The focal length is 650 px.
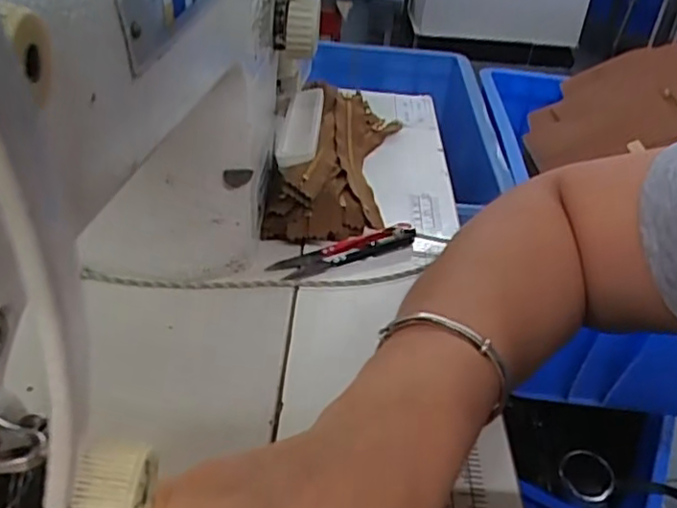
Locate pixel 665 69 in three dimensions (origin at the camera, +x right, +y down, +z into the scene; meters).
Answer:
(0.412, -0.232, 0.813)

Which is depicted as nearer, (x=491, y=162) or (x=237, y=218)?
(x=237, y=218)

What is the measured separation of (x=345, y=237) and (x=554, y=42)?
2.410 m

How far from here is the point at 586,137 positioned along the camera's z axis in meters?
0.845

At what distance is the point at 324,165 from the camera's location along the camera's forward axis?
48.5 cm

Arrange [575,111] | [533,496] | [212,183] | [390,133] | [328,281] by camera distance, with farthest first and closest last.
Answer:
1. [575,111]
2. [533,496]
3. [390,133]
4. [328,281]
5. [212,183]

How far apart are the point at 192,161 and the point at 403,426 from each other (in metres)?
0.183

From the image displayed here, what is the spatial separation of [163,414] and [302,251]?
15.3 centimetres

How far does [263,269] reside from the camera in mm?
402

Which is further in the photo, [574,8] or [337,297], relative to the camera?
[574,8]

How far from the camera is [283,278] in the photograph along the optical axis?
40.0 centimetres

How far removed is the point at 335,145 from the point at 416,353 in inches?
11.51

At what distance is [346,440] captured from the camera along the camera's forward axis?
0.233m

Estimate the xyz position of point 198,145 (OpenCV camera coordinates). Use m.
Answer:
(-0.073, -0.057, 0.337)

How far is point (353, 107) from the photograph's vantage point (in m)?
0.577

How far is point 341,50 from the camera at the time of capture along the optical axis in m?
0.987

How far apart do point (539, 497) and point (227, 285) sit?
1.835ft

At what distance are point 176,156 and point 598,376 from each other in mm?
512

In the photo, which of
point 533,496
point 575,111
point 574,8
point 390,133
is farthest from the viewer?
point 574,8

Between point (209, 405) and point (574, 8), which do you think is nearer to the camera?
point (209, 405)

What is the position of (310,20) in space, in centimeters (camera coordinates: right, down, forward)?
(-1.7, -13.9, 38.5)

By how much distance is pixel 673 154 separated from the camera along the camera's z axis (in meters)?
0.319

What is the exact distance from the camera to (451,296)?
32.7cm
